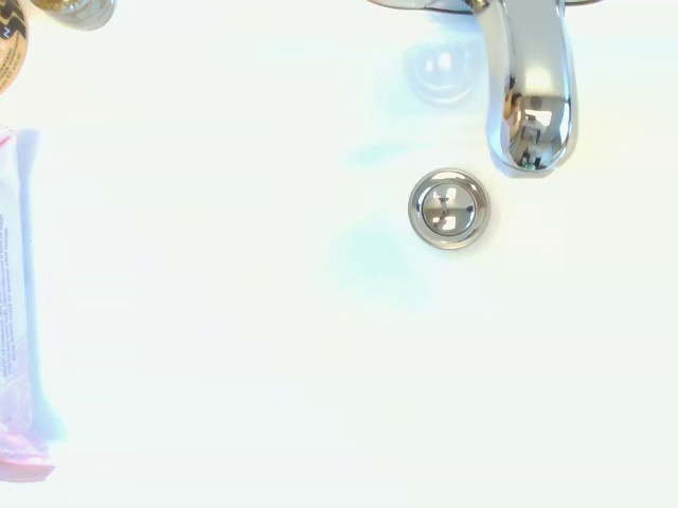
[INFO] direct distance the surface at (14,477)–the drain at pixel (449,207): 389 mm.
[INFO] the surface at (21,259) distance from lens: 496 mm.
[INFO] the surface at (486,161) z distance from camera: 495 mm.
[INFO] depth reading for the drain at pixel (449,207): 484 mm.
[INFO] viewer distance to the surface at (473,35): 502 mm.
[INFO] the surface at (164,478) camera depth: 484 mm.
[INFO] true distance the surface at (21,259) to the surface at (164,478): 201 mm.
